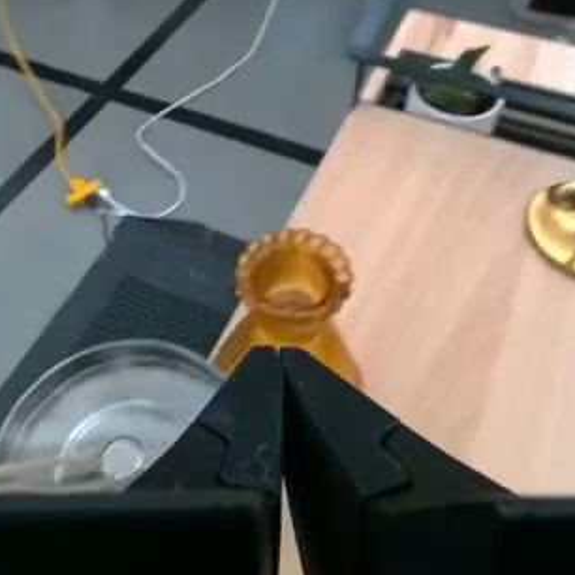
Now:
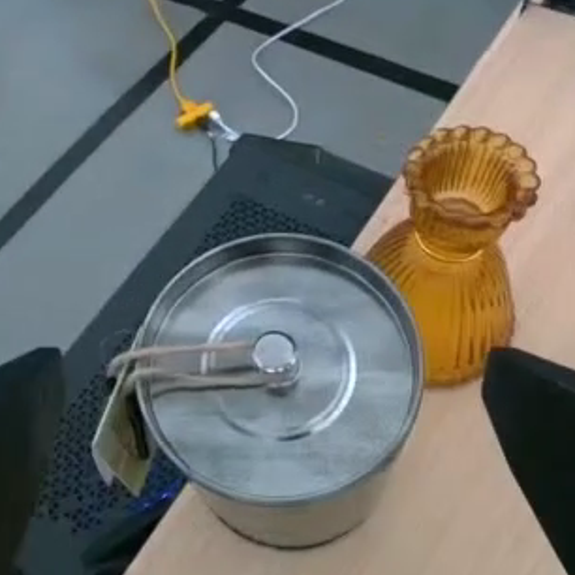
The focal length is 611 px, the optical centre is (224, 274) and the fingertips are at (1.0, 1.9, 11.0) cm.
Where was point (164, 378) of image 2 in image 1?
[18, 493]
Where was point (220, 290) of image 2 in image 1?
[73, 398]
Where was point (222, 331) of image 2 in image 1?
[75, 440]
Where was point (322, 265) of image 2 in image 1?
[168, 365]
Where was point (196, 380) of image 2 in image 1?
[50, 490]
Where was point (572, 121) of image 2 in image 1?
[400, 204]
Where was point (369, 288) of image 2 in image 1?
[212, 383]
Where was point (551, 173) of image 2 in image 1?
[386, 253]
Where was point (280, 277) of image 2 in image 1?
[130, 379]
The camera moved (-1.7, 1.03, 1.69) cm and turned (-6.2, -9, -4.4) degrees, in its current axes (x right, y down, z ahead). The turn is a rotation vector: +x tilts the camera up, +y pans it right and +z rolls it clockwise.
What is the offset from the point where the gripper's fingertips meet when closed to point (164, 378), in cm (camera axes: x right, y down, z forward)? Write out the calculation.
In image 1: (18, 493)
Lens distortion: small
Corrected for the turn = (18, 493) rotated by (6.2, 9, 4.4) degrees = (112, 402)
Shift in x = 112 − 164 = -52 px
Pixels from centre = 112 − 224 = -112 px
Depth = (focal length × move right − pixels from centre × move ahead) / shift = (611 × (-1.7) − (-112) × 1.69) / (-52) = (-1038.7 − (-189.28)) / (-52) = -849.42 / (-52) = 16.3 cm
Right of the camera = (x − centre x) × depth / focal length = (164 − 224) × 16.3 / 611 = -1.6 cm
Down from the camera = (y − centre y) × depth / focal length = (378 − 274) × 16.3 / 611 = 2.8 cm
From the fingertips = (right, down, depth) − fingertips = (-1.6, 2.8, 16.3) − (1.0, 1.9, 11.0) = (-2.6, 0.9, 5.3) cm
Would the fingertips close on that exact spot? no
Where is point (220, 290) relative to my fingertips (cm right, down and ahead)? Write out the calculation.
In image 1: (73, 398)
Lens distortion: small
Corrected for the turn = (73, 398) rotated by (6.2, 9, 4.4) degrees = (167, 320)
Shift in x = 167 − 220 = -53 px
Pixels from centre = 167 − 224 = -57 px
Depth = (focal length × move right − pixels from centre × move ahead) / shift = (611 × (-1.7) − (-57) × 1.69) / (-53) = (-1038.7 − (-96.33)) / (-53) = -942.37 / (-53) = 17.8 cm
Right of the camera = (x − centre x) × depth / focal length = (220 − 224) × 17.8 / 611 = -0.1 cm
Down from the camera = (y − centre y) × depth / focal length = (290 − 274) × 17.8 / 611 = 0.5 cm
From the fingertips = (right, down, depth) − fingertips = (-0.1, 0.5, 17.8) − (1.0, 1.9, 11.0) = (-1.1, -1.4, 6.8) cm
Would the fingertips close on that exact spot? no
